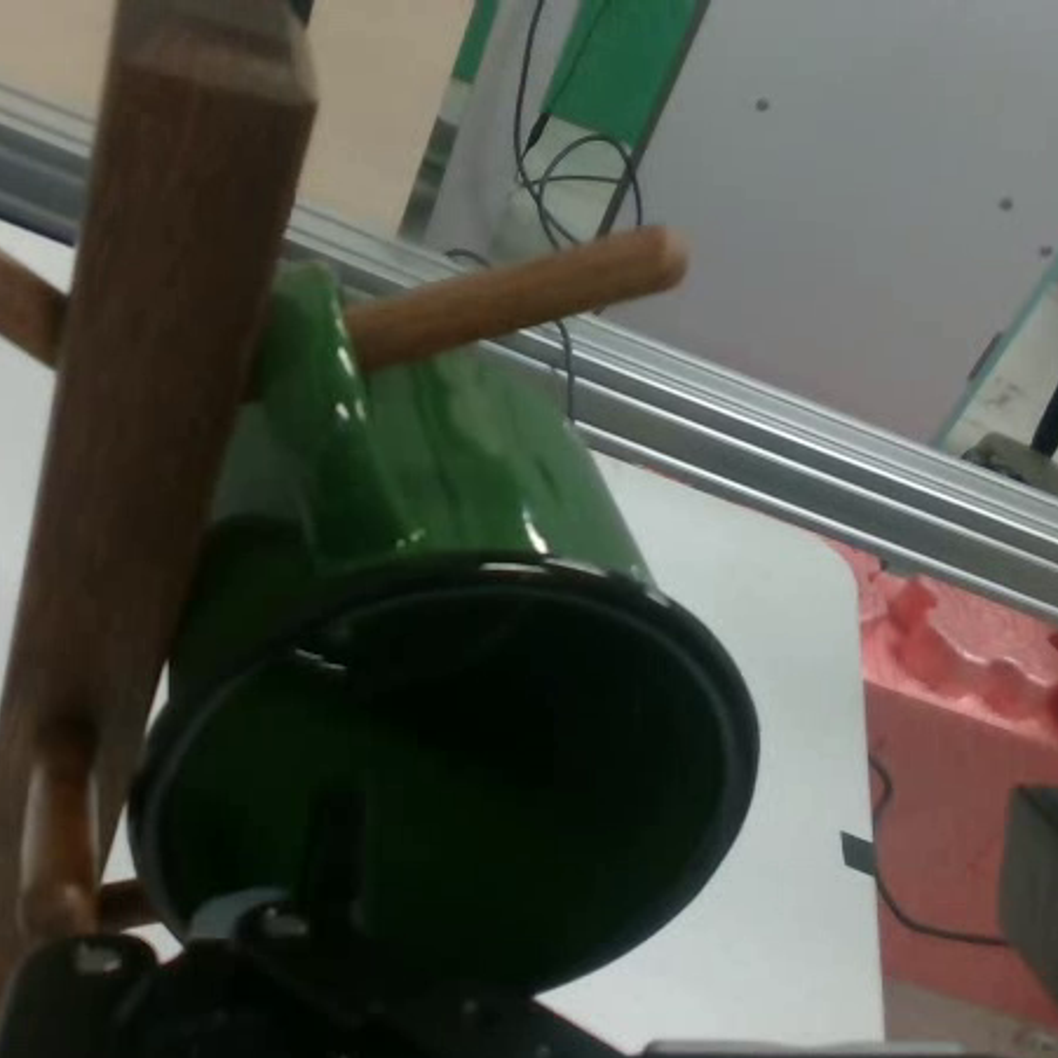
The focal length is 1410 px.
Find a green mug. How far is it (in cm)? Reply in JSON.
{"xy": [517, 761], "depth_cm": 25.7}
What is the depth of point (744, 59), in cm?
95.9
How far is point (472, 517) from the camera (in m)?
0.192
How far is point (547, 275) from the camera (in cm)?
19.4
